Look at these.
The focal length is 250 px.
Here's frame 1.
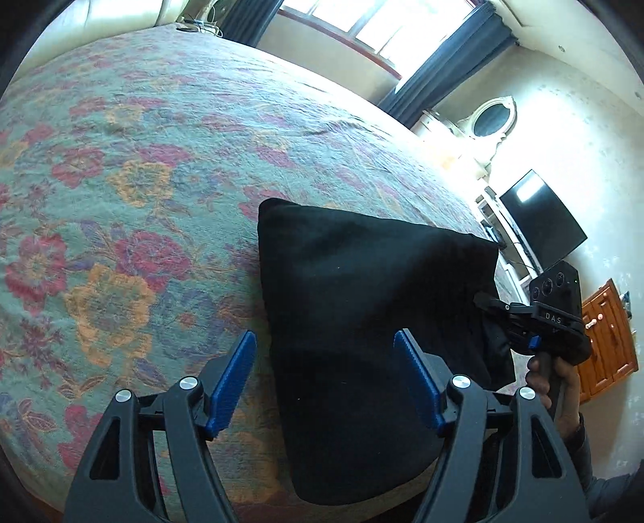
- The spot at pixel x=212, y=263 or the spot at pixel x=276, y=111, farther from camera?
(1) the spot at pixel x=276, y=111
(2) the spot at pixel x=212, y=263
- (1) the spot at pixel x=276, y=111
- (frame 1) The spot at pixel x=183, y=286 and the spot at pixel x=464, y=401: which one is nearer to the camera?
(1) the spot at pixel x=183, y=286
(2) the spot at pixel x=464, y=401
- (2) the spot at pixel x=464, y=401
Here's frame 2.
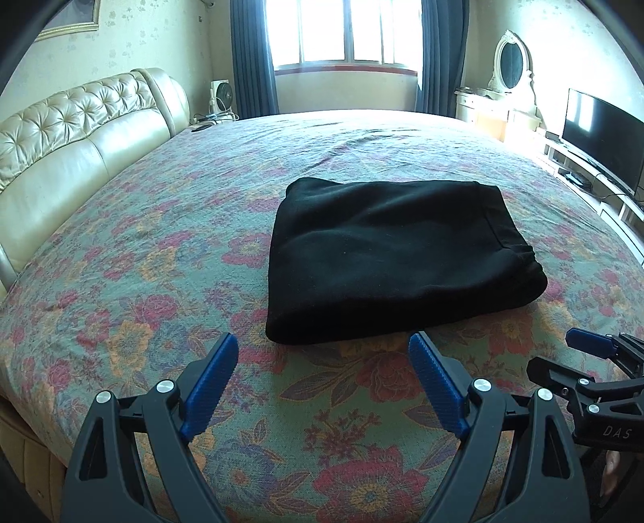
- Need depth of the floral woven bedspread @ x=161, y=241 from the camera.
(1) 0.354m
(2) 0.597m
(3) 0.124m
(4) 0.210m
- (1) 0.354m
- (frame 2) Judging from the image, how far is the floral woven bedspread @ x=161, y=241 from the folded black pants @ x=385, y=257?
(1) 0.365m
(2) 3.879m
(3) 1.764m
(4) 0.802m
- (1) 0.365m
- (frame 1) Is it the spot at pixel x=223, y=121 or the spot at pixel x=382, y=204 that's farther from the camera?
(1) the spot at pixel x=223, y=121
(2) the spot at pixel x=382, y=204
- (2) the spot at pixel x=382, y=204
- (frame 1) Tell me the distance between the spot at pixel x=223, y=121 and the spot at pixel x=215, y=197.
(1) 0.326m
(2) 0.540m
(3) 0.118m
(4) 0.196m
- (4) 0.196m
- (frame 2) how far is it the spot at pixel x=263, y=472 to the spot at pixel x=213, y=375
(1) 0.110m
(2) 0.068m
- (1) 0.110m
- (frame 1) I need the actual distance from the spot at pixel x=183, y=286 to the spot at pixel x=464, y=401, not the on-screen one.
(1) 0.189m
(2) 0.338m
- (1) 0.189m
